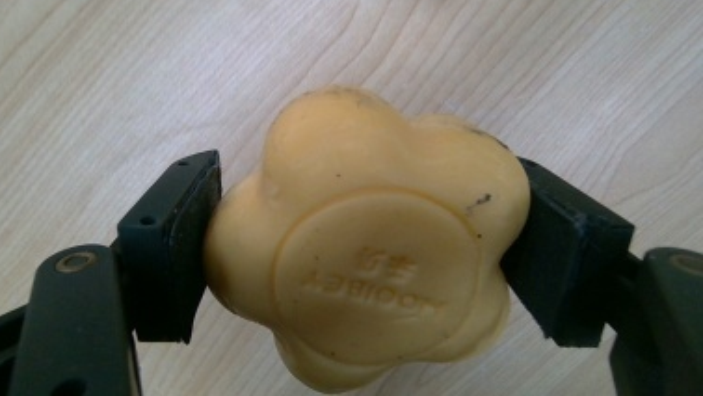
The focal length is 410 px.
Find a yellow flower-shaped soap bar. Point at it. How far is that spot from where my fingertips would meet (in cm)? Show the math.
Where the fingertips would meet: pixel (343, 199), depth ≈ 11.4 cm
Yellow flower-shaped soap bar: pixel (365, 231), depth ≈ 6.0 cm
Forward = object depth − fingertip depth = 6.0 − 11.4 = -5.4 cm
Right of the fingertips ≈ -0.1 cm
Down from the fingertips ≈ 0.1 cm
Distance = √(forward² + right² + down²) = √((-5.4)² + (-0.1)² + 0.1²) = 5.4 cm
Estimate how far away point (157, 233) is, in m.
0.064
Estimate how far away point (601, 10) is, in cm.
15.3
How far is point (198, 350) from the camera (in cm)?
17.7
